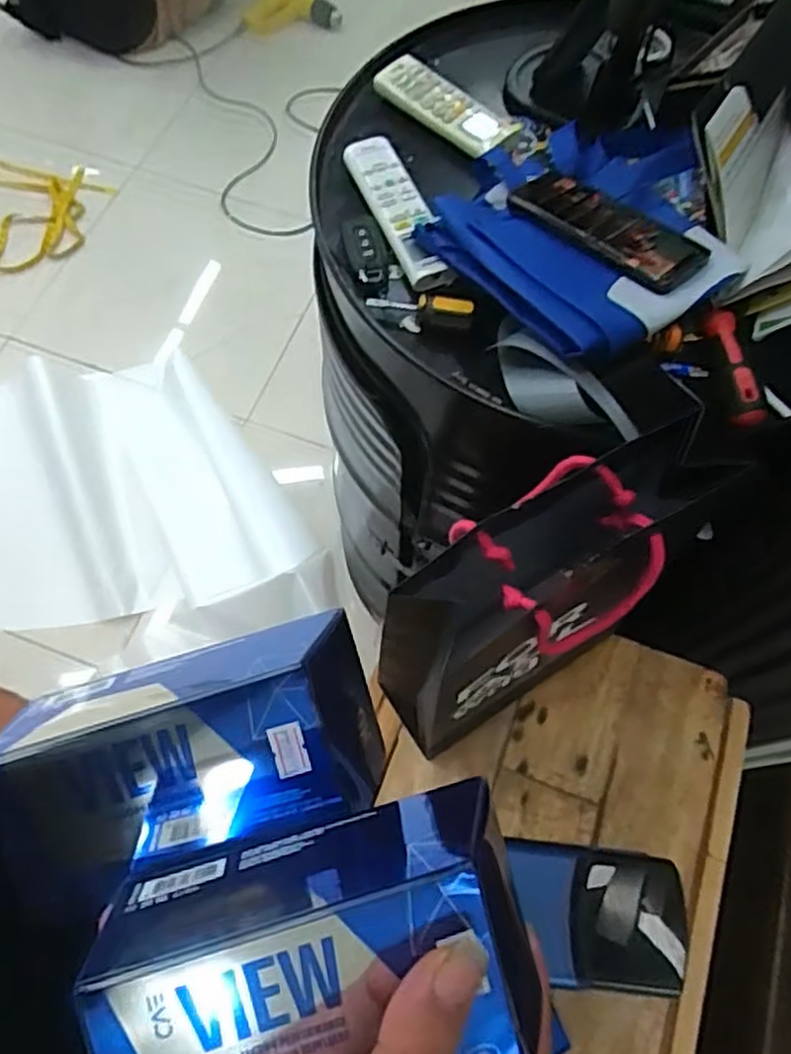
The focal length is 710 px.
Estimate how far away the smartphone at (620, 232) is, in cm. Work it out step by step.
Edge pixels: (526, 182), (693, 276)
Real size across the line of sight ≈ 16.4 cm
Apparent size = √((693 − 526)² + (276 − 182)²) = 192 px
Depth = focal length × real size / apparent size = 710 × 16.4 / 192 = 60.6 cm
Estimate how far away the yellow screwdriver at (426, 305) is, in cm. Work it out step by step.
Edge pixels: (367, 298), (474, 308)
Real size across the line of sight ≈ 9.2 cm
Apparent size = √((474 − 367)² + (308 − 298)²) = 107 px
Depth = focal length × real size / apparent size = 710 × 9.2 / 107 = 61.0 cm
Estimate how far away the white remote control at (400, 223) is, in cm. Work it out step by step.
Edge pixels: (361, 140), (440, 285)
Real size across the line of sight ≈ 15.0 cm
Apparent size = √((440 − 361)² + (285 − 140)²) = 165 px
Depth = focal length × real size / apparent size = 710 × 15.0 / 165 = 64.5 cm
